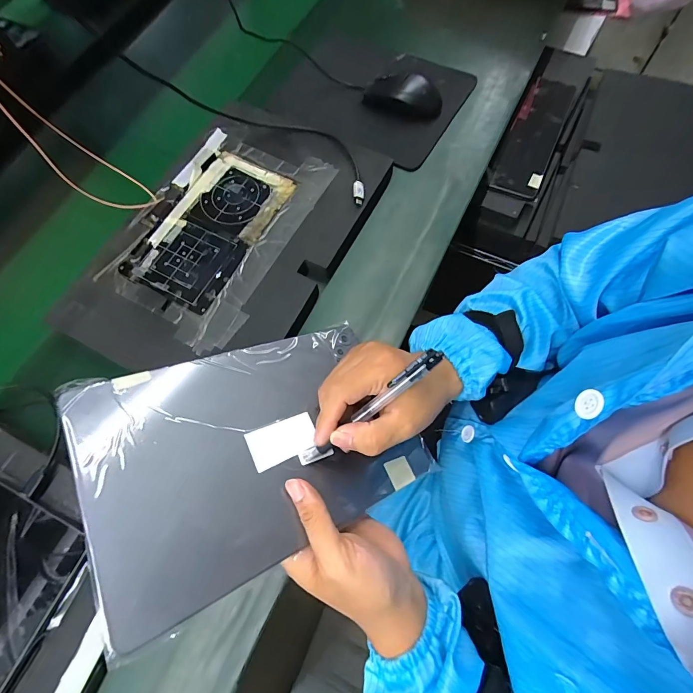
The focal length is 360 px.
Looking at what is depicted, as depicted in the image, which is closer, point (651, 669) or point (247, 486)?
point (651, 669)

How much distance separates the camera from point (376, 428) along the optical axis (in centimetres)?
26.4

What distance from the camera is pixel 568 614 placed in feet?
0.72

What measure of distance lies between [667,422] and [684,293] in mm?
87

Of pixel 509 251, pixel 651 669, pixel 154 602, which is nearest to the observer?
pixel 651 669

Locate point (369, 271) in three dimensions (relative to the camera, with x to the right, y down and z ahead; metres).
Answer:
(0.028, -0.090, 0.433)

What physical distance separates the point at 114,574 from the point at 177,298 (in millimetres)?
280

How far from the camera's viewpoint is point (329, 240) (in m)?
0.43

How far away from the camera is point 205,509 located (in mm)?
253

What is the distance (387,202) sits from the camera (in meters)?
0.47

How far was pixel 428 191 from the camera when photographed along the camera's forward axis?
48.3 centimetres

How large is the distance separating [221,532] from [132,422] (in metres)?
0.10

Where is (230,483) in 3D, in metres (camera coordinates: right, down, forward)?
(-0.085, 0.101, 0.266)

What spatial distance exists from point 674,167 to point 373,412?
704 millimetres

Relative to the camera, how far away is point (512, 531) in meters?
0.28

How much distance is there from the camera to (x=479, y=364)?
31.5 centimetres

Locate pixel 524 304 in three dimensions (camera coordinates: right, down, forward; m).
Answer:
(0.175, -0.041, 0.352)

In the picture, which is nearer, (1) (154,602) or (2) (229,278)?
(1) (154,602)

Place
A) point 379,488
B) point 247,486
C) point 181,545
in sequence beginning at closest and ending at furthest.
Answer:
point 181,545 < point 247,486 < point 379,488

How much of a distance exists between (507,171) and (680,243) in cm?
36.8

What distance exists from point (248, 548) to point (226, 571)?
0.02m

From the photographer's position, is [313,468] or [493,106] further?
[493,106]

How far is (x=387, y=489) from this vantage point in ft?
1.01
